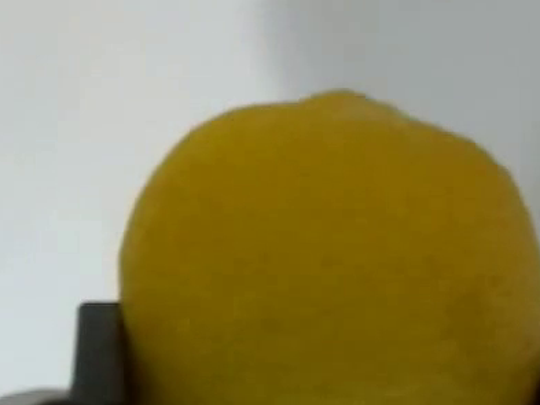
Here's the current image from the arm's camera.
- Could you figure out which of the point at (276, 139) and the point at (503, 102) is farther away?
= point at (503, 102)
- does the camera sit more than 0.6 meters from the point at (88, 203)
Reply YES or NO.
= NO.
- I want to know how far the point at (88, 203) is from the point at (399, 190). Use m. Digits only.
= 0.116
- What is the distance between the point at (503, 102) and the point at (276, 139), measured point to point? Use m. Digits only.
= 0.127
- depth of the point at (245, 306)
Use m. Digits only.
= 0.142
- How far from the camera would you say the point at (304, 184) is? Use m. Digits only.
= 0.147
